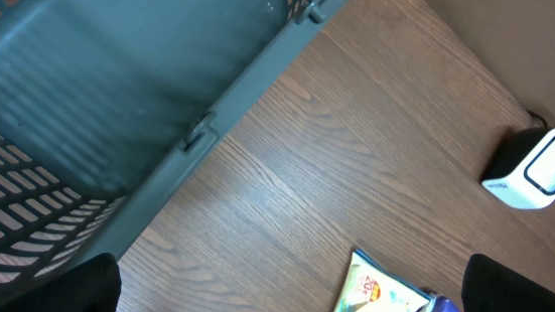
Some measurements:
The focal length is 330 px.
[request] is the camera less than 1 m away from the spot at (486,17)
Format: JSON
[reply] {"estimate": true}
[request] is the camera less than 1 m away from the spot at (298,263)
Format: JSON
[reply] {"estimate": true}
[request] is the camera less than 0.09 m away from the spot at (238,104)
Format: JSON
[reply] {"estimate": false}
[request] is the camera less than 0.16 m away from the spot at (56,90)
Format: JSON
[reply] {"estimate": false}
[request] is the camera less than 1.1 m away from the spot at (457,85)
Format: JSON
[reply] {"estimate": true}
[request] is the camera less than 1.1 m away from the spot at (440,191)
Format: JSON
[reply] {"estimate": true}
